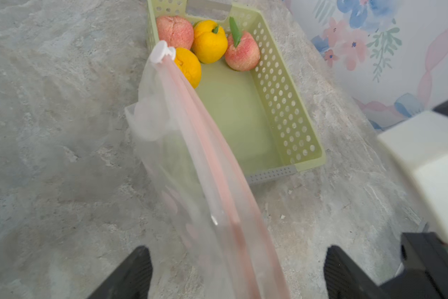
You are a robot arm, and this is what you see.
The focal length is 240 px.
Operator: Direction in the image for moving the peach at pixel (243, 51) to the green basket at pixel (287, 111)? Choose up or down.
[A] up [B] down
Robot: B
Operator: The green basket at pixel (287, 111) right or left of gripper?
[A] right [B] left
Robot: A
